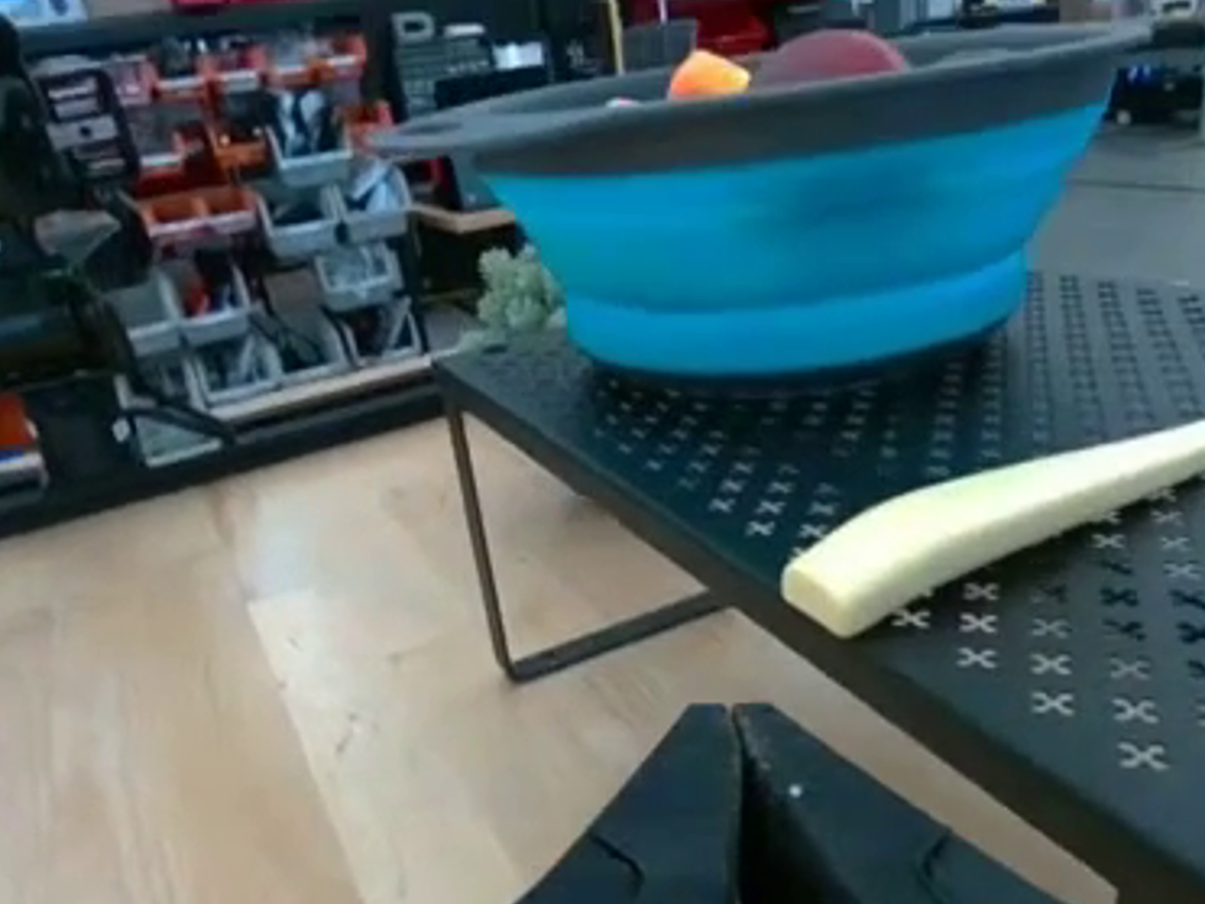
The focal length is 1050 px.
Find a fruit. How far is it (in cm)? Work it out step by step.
Location: (824, 56)
Edge pixels: (763, 62), (892, 47)
Size in the image = sqrt((892 - 763)^2 + (62 - 47)^2) = 130 px
Actual size ≈ 3.0 cm
Distance from the camera = focal length * actual size / size in the image = 1050 * 3.0 / 130 = 24.2 cm
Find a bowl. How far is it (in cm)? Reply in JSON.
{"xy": [782, 231], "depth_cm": 25.1}
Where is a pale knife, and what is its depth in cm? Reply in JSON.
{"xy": [953, 526], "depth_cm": 19.0}
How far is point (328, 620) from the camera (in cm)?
51.1
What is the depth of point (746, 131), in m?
0.229
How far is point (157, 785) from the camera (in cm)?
40.8
